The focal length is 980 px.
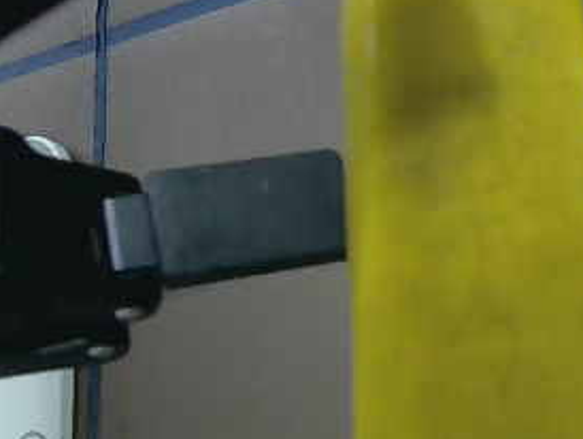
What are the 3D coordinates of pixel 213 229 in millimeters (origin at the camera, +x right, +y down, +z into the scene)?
(-15, 2, 202)

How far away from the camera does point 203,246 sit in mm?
201

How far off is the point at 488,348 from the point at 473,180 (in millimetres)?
21

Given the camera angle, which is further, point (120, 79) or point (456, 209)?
point (120, 79)

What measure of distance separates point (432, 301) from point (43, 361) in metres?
0.107

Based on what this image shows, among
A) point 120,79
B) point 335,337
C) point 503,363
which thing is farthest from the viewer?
point 120,79

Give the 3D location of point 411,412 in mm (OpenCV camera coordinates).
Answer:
(15, 24, 119)

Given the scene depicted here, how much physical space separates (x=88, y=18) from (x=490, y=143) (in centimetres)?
45.9

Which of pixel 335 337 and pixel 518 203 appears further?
pixel 335 337

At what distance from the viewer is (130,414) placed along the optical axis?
489mm

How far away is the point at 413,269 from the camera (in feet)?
0.402

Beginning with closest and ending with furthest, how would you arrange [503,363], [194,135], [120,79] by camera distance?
[503,363], [194,135], [120,79]

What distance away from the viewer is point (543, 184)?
121 mm

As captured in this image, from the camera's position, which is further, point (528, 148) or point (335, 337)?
point (335, 337)

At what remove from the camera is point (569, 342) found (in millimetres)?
117

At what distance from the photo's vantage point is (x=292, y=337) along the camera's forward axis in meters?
0.428

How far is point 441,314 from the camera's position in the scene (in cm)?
12.0

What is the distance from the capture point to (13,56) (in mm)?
592

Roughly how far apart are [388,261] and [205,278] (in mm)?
83

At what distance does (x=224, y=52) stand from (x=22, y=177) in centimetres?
29.4

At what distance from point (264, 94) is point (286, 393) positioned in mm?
135

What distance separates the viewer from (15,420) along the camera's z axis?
0.544 m

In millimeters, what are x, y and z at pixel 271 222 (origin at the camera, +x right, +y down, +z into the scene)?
(-4, 1, 203)
